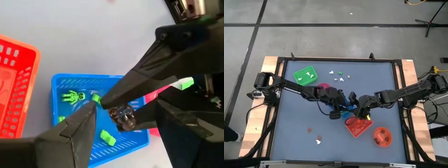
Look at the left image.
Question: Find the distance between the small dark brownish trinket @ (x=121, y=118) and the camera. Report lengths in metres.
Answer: 0.106

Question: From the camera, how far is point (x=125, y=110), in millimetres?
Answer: 106

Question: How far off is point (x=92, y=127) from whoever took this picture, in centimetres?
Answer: 9.7

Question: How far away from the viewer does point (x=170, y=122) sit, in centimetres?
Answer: 8.3

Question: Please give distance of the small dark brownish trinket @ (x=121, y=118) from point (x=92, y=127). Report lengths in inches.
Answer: 0.8

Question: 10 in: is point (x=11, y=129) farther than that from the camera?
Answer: No

